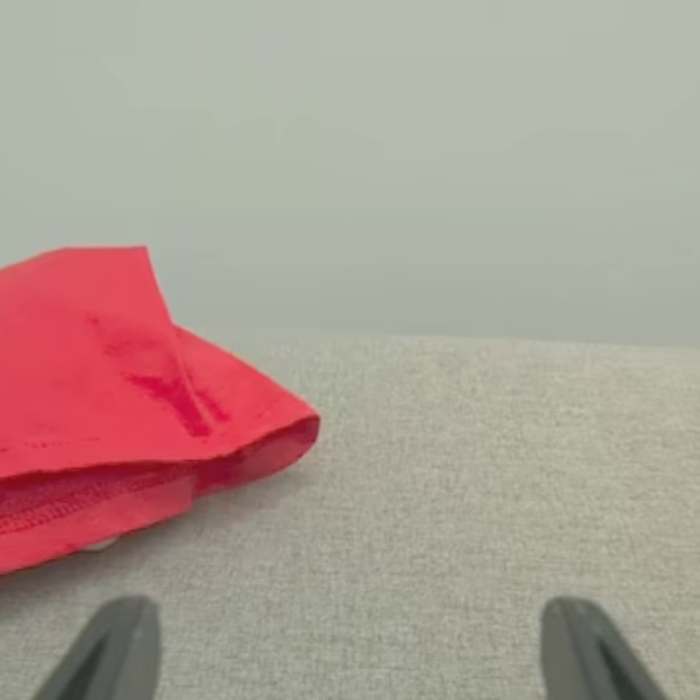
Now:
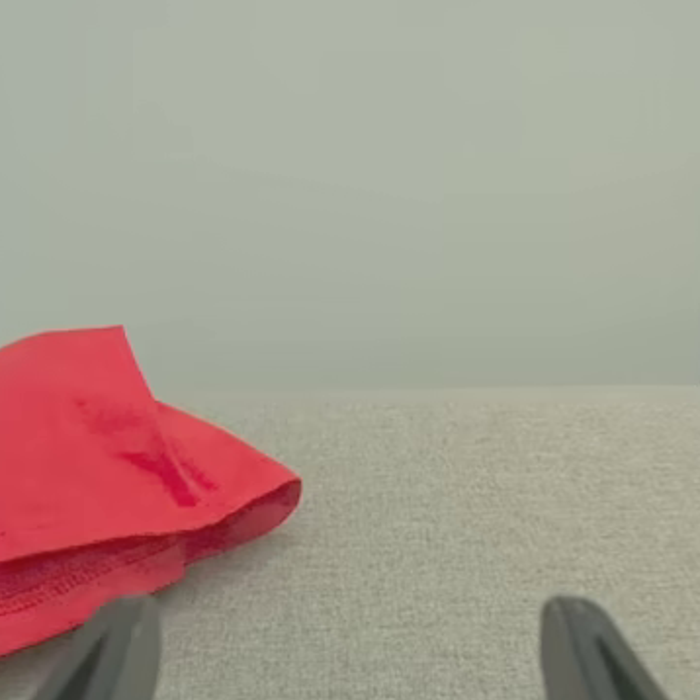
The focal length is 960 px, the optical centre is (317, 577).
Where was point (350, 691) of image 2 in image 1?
[354, 636]
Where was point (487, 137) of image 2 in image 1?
[544, 83]
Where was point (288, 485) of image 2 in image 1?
[305, 422]
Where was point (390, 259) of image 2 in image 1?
[434, 205]
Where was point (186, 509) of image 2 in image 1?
[198, 438]
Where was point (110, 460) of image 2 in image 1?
[122, 383]
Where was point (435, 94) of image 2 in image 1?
[492, 34]
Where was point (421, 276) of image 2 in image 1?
[465, 225]
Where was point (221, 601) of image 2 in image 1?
[229, 537]
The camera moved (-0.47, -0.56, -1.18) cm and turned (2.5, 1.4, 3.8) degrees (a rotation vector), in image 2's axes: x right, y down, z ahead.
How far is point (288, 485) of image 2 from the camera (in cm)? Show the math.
Match in image 1: (305, 422)
Lens distortion: small
Without the rotation = (305, 422) rotated by (-2.5, -1.4, -3.8) degrees = (273, 466)
Parallax in y = 466 − 485 = -19 px
Pixels from centre = 466 − 577 = -111 px
Depth = (focal length × move down − pixels from centre × move ahead) / parallax = (960 × (-0.56) − (-111) × (-1.18)) / (-19) = (-537.6 − 130.98) / (-19) = -668.58 / (-19) = 35.2 cm
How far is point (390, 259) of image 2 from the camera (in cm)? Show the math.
Match in image 1: (434, 205)
Lens distortion: small
Without the rotation = (434, 205) rotated by (-2.5, -1.4, -3.8) degrees = (386, 247)
Parallax in y = 247 − 259 = -12 px
Pixels from centre = 247 − 577 = -330 px
Depth = (focal length × move down − pixels from centre × move ahead) / parallax = (960 × (-0.56) − (-330) × (-1.18)) / (-12) = (-537.6 − 389.4) / (-12) = -927 / (-12) = 77.2 cm
